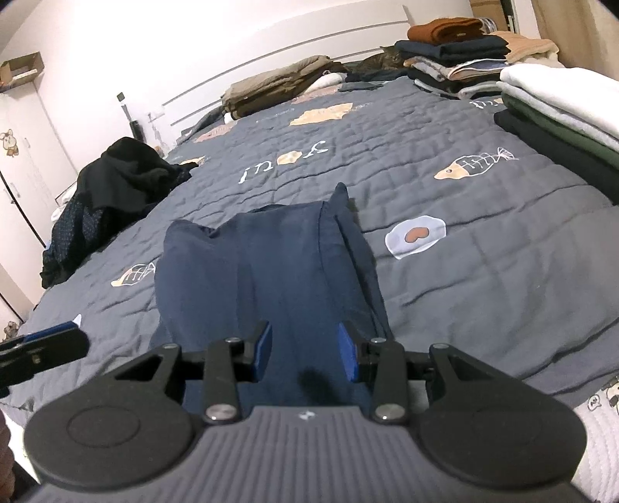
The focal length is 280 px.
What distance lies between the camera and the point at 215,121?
160.0 centimetres

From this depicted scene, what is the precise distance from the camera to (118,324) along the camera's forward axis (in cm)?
34.3

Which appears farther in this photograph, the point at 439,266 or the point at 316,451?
the point at 439,266

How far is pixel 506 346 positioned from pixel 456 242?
11.7 centimetres

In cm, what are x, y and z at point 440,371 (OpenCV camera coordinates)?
(3.8, 3.2, 7.1)

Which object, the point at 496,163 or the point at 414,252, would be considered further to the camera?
the point at 496,163

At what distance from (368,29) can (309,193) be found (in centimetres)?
165.8

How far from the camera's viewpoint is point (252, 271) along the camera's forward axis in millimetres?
281

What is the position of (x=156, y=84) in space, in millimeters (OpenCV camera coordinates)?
(-1058, -1234, 1559)

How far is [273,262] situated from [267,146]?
555 mm

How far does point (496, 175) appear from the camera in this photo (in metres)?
0.31

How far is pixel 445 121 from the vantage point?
49.4 centimetres

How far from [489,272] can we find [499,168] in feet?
0.66

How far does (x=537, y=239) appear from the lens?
210 millimetres

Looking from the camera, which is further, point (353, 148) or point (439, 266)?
point (353, 148)

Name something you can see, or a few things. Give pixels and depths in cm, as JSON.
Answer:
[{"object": "navy blue garment", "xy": [267, 263], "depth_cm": 27.8}, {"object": "grey quilt", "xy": [464, 271], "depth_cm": 22.5}]

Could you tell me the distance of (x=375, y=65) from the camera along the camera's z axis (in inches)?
50.66

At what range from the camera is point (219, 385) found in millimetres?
67
